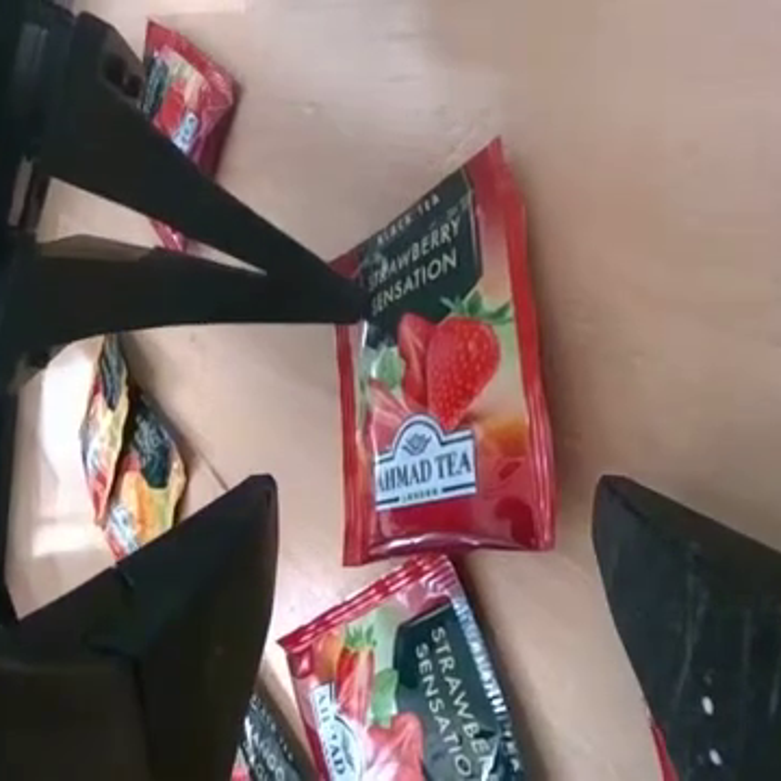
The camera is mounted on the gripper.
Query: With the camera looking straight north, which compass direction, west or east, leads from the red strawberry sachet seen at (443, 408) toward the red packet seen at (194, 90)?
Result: west
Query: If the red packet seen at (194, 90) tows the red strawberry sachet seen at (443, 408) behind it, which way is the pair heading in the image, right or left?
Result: left
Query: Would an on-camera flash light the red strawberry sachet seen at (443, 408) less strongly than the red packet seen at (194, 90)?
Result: no
